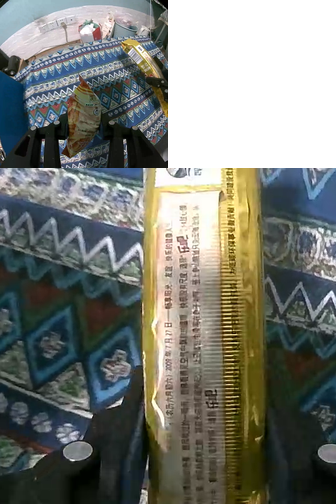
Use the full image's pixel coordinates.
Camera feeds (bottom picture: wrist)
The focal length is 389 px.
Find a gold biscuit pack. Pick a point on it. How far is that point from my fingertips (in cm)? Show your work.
Where the fingertips would meet: at (208, 390), depth ≈ 12.9 cm
Gold biscuit pack: at (202, 285), depth ≈ 10.1 cm
Forward = object depth - fingertip depth = 10.1 - 12.9 = -2.8 cm
Right of the fingertips ≈ -0.2 cm
Down from the fingertips ≈ -3.6 cm
Total distance = sqrt(forward^2 + right^2 + down^2) = sqrt((-2.8)^2 + (-0.2)^2 + (-3.6)^2) = 4.6 cm
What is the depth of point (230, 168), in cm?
10.8
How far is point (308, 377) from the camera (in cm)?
18.8
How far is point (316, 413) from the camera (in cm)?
18.1
